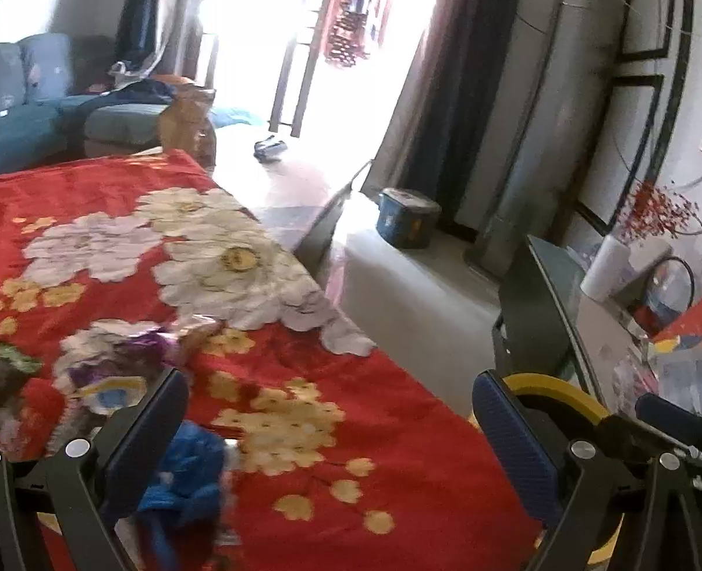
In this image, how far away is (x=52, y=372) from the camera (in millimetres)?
184

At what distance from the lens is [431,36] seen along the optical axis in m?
1.560

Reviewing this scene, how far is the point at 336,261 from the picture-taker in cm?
160.0

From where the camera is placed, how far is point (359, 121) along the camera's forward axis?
2.489 m

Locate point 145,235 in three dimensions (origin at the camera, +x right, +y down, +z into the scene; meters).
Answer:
(-0.227, -0.055, 0.346)

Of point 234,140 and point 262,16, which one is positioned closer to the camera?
point 234,140

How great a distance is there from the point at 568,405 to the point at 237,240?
47.8cm

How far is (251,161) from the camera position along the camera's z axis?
1.153 m

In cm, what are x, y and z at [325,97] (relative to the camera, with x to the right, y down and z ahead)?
(-18.3, -142.5, 244.1)

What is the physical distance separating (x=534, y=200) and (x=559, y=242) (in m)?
0.281

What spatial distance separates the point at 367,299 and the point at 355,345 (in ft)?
3.677

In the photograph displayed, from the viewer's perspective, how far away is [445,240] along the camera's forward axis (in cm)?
212.6

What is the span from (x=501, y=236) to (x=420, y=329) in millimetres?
813

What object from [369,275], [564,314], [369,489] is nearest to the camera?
[369,489]

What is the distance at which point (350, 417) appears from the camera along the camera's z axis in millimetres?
238

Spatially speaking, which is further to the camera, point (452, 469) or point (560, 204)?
point (560, 204)

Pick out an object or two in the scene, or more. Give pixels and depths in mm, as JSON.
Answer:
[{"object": "small blue box", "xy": [407, 210], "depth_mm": 1770}, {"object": "red flowered blanket", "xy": [344, 481], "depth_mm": 194}, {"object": "purple wrapper", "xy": [130, 353], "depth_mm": 196}, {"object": "crumpled blue bag", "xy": [188, 475], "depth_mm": 139}]

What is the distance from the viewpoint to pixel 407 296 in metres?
1.508
